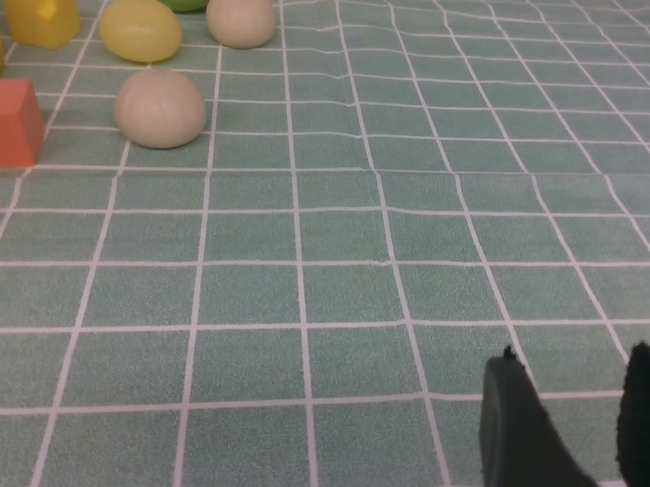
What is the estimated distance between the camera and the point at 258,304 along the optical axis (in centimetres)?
28.1

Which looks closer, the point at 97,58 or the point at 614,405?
the point at 614,405

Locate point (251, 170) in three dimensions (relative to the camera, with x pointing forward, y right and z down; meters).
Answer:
(0.358, -0.043, -0.042)

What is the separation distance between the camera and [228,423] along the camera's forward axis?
234 mm

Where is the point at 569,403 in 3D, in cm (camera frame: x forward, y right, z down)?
(25.4, 10.1, 6.7)

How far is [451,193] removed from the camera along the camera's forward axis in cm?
36.0

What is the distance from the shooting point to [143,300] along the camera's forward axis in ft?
0.908

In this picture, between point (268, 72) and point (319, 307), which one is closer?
point (319, 307)

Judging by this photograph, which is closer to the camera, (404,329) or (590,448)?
(590,448)

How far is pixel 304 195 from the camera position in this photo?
1.133 feet

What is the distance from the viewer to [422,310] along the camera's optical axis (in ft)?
0.939

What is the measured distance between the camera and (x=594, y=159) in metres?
0.403

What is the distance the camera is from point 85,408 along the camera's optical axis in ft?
0.768

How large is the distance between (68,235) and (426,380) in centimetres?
18.5

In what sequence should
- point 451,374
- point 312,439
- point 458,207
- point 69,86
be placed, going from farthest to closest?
point 69,86 > point 458,207 > point 451,374 > point 312,439

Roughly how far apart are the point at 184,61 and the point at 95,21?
9.5 centimetres

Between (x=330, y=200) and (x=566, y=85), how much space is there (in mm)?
254

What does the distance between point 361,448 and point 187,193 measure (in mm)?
174

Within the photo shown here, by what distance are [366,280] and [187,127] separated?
0.144 meters

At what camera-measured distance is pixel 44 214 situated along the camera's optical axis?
314 millimetres

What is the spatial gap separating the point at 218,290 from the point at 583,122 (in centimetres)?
30.2

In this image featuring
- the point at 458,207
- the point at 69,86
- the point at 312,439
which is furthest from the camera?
the point at 69,86

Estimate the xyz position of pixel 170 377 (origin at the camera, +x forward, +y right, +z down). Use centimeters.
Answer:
(24.8, -6.2, 5.4)
